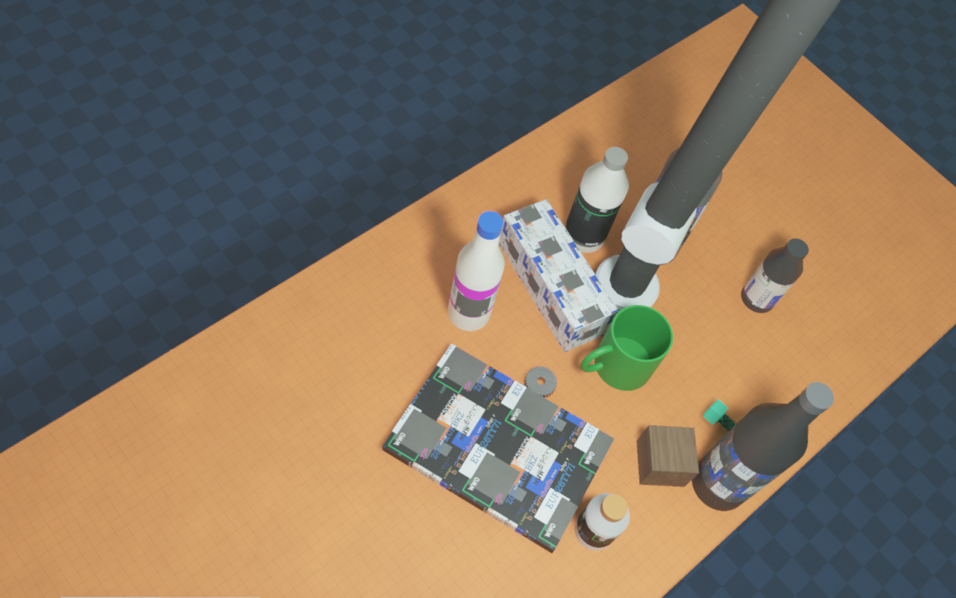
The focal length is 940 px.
- Camera distance of the bottle at (774, 276)? Give it in cm.
- approximately 128 cm
- What is the depth value of the surface at (767, 286)? Give it in cm.
- approximately 131 cm
- Estimate the distance from the camera to the cube at (667, 456). Give it in cm.
- approximately 118 cm
- Which sits in front relative to the camera, the box at (556, 275) or the surface at (482, 7)?
- the box at (556, 275)
- Report the depth value at the surface at (520, 386). Give it in cm.
- approximately 124 cm
